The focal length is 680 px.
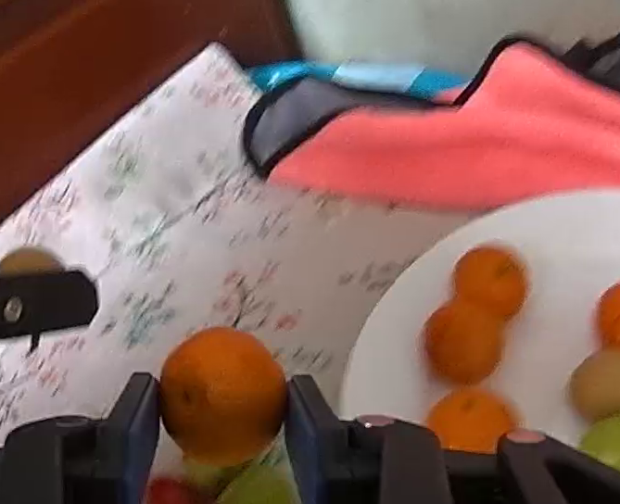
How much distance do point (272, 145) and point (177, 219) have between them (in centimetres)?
7.3

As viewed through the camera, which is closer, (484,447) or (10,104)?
(484,447)

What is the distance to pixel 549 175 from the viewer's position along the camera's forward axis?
0.321 meters

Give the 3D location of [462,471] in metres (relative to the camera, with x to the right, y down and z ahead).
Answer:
(0.022, 0.030, 0.091)

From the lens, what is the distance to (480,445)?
21.6 centimetres

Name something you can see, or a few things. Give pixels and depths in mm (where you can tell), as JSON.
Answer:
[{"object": "coral-pink towel", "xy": [534, 144], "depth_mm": 324}, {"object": "kiwi", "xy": [29, 261]}]

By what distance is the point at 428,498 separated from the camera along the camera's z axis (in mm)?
77

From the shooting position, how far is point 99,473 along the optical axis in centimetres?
8.9

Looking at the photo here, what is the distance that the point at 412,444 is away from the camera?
92mm

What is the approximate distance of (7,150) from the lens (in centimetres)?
37.3

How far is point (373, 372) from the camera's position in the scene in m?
0.268

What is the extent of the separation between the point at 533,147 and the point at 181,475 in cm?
22.1

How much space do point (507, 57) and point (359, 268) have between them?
0.465 ft

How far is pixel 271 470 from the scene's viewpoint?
241 mm

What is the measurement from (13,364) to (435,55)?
0.335m

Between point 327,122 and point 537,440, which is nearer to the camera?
point 537,440

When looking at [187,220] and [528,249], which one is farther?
[187,220]

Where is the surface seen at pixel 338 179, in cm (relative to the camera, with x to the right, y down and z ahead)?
(1.6, -3.8, 36.6)
